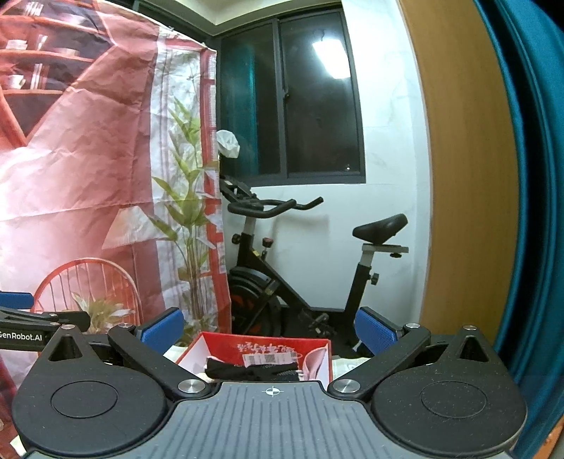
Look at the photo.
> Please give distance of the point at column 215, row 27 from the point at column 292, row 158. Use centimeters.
About 134.8 cm
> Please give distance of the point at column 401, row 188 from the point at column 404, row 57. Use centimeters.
About 75.3 cm
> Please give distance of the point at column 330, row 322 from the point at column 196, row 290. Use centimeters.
About 62.9 cm
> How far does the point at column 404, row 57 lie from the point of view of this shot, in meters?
About 1.004 m
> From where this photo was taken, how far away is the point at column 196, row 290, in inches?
About 42.7 in
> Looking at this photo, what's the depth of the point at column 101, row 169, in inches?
About 25.8 in
